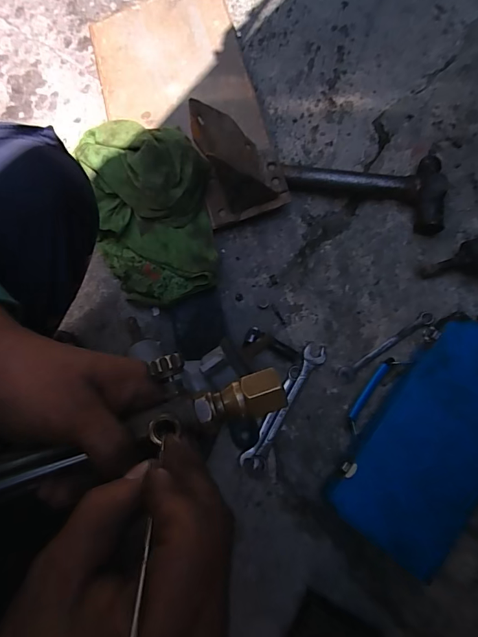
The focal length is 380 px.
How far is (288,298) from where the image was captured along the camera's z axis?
62.1 centimetres

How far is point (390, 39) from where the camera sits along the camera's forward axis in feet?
2.462

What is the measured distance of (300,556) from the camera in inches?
21.09

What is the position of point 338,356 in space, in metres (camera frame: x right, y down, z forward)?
(0.151, 0.058, 0.584)

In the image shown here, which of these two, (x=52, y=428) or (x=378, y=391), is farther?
(x=378, y=391)

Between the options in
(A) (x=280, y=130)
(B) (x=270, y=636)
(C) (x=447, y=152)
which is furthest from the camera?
(A) (x=280, y=130)

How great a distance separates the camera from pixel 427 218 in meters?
0.573

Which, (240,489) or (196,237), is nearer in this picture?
(240,489)

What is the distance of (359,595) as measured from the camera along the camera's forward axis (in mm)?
526

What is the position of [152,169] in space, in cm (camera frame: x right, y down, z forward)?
(-13.2, -22.6, 58.5)

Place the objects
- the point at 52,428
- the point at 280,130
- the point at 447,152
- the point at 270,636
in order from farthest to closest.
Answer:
1. the point at 280,130
2. the point at 447,152
3. the point at 270,636
4. the point at 52,428

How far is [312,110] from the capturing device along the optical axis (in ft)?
2.329

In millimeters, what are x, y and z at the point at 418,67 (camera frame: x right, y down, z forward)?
(339, -476, 726)

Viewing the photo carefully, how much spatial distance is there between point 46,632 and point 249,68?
2.794 ft

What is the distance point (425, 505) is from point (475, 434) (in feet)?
0.382

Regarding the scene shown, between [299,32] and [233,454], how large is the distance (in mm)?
800

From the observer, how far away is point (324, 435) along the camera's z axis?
1.800ft

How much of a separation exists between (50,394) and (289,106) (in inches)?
27.56

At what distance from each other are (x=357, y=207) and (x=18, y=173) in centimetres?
51.8

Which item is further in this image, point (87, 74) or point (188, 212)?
point (87, 74)

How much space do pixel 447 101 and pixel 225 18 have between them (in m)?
0.425

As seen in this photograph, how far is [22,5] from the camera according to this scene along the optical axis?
31.23 inches

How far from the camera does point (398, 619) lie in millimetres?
517
